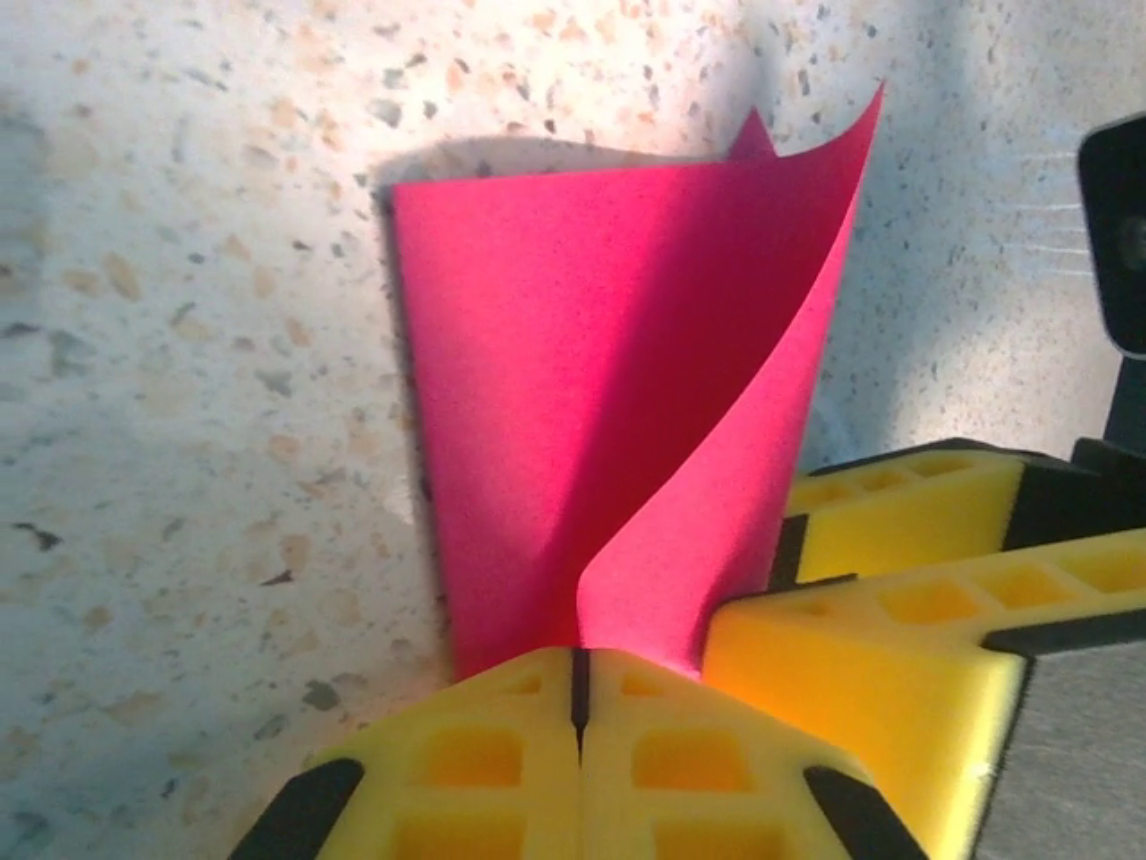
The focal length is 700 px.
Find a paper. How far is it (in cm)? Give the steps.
Pixel: (618, 326)
Opposite edges: (637, 168), (699, 644)
Span in the image = √((699 - 637)² + (644 - 168)²) = 480 px
Physical span ≈ 6.8 cm
Depth = focal length × physical span / span in the image = 700 × 6.8 / 480 = 9.9 cm
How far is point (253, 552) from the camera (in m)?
0.070
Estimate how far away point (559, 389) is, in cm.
9.0
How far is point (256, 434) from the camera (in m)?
0.068
